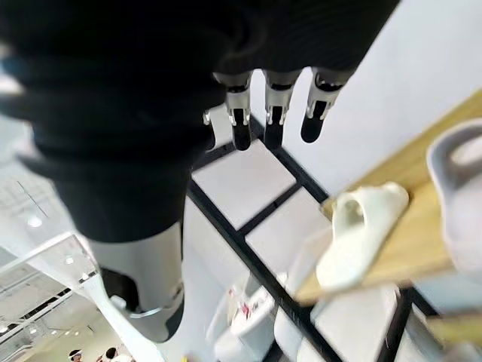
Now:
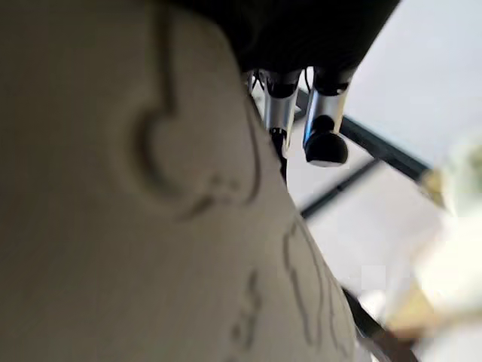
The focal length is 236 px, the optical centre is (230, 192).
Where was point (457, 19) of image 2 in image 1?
[358, 113]
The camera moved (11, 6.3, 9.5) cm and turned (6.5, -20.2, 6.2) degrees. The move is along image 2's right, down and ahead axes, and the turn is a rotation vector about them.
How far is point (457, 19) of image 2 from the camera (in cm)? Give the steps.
In image 1: (358, 113)
Lens distortion: too large to triangulate
Estimated depth: about 26.9 cm
